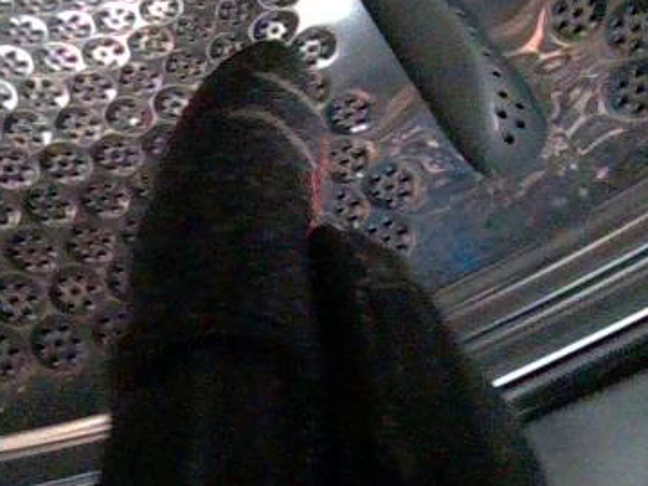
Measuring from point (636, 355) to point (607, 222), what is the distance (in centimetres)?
5.8

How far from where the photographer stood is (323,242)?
72mm

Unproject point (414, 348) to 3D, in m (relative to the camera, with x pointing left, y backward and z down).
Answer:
(-0.007, -0.063, 0.009)

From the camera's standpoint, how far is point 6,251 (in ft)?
0.931

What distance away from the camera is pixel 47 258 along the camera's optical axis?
0.290 m

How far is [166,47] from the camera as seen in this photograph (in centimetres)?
35.7

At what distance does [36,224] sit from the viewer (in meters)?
0.295

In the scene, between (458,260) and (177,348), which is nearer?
(177,348)

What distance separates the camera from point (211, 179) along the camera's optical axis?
71mm

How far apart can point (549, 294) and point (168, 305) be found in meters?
0.223

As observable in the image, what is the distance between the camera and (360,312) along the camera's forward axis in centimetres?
6.4

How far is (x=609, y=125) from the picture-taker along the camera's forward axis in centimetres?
29.7

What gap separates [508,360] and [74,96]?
219 millimetres

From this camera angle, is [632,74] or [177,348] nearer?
[177,348]

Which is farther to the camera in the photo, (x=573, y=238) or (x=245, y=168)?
(x=573, y=238)

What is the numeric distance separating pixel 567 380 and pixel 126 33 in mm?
255

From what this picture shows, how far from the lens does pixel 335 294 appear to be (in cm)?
6.7

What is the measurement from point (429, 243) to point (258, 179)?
239 millimetres

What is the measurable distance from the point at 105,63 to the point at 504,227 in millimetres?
197

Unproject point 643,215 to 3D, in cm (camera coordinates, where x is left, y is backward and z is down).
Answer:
(-11.0, -26.9, -1.0)

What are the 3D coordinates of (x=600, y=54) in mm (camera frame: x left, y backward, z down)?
(-109, -303, -75)
